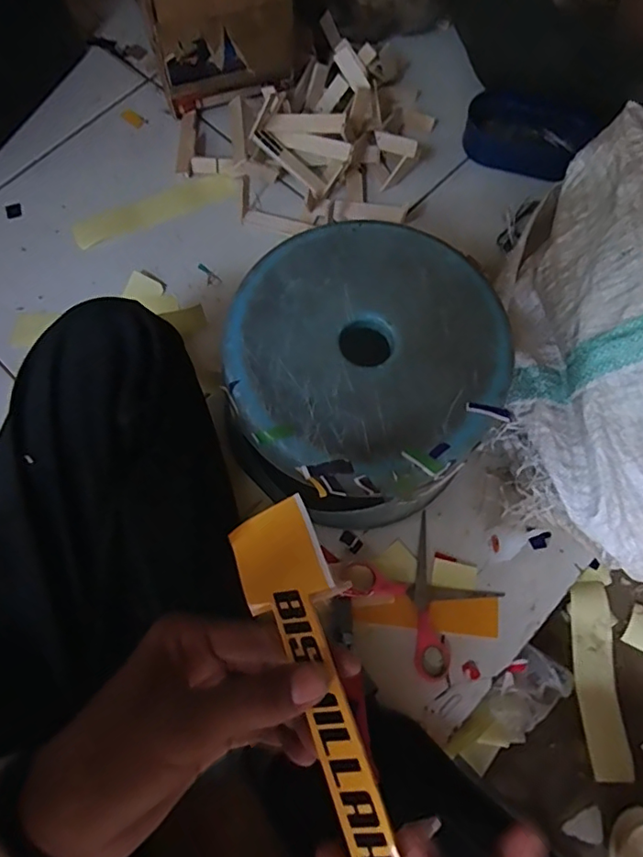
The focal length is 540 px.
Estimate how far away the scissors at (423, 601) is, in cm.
51.7
